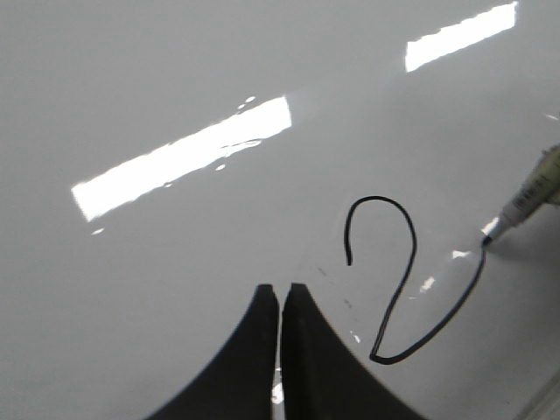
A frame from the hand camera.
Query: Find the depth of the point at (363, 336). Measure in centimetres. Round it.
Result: Roughly 23 cm.
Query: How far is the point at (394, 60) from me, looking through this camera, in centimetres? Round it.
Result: Looks like 32 cm.
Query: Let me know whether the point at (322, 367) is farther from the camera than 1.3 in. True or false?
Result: True
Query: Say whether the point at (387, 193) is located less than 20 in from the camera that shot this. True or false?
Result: True
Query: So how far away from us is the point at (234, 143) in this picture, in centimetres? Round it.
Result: 26 cm, roughly.
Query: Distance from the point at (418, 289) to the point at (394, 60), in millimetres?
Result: About 171 mm apart.
